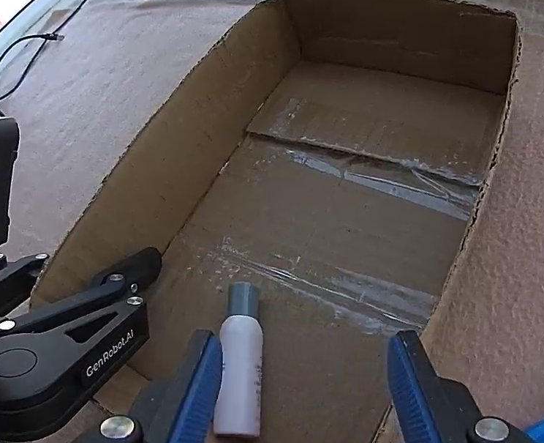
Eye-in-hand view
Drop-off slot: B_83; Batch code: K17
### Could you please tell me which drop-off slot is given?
The drop-off slot is B_83.

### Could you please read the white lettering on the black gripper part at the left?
GenRobot.AI

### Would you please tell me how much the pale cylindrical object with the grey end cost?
Sorry, the photo can't show that.

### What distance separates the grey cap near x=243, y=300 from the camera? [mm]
216 millimetres

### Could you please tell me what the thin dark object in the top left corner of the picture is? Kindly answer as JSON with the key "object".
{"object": "black cable"}

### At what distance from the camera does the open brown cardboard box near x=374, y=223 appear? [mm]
232 millimetres

